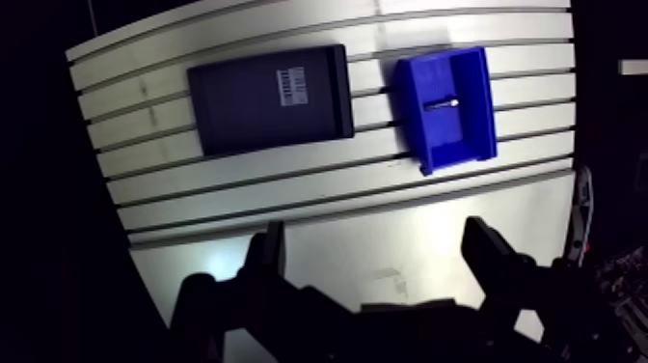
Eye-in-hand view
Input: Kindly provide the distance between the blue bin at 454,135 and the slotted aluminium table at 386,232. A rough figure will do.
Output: About 18 centimeters.
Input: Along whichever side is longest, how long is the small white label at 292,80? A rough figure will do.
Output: Probably 5 centimeters.
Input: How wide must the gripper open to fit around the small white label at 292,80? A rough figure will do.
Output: About 4 centimeters across.
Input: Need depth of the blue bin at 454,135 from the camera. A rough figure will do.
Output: Around 52 centimeters.
